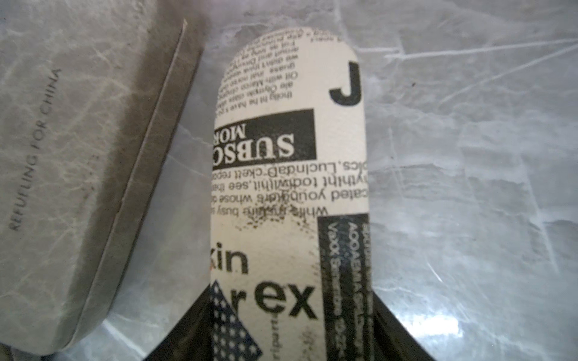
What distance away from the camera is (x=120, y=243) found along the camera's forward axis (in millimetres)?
103

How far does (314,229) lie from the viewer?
6.1cm

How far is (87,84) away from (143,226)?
68mm

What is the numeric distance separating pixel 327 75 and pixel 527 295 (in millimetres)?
126

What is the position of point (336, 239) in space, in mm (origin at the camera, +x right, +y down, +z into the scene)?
(15, 17, 60)

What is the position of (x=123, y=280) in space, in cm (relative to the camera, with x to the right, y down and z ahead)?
(-9.2, 5.4, 11.4)

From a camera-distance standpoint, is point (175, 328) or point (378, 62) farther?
point (378, 62)

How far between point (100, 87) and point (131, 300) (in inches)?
4.07

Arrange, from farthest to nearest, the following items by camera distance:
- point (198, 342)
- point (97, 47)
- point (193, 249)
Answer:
point (193, 249), point (97, 47), point (198, 342)

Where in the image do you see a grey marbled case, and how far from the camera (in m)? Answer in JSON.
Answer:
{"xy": [62, 156], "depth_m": 0.085}

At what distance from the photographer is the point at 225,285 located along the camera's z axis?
0.217 feet

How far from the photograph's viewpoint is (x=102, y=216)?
90mm

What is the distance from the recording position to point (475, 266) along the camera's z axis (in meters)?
0.093

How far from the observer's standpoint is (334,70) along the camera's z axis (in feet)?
0.226

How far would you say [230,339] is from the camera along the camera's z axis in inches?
2.50

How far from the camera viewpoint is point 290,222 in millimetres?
62

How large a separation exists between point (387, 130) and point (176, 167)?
11.2 centimetres

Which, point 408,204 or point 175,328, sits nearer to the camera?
point 175,328
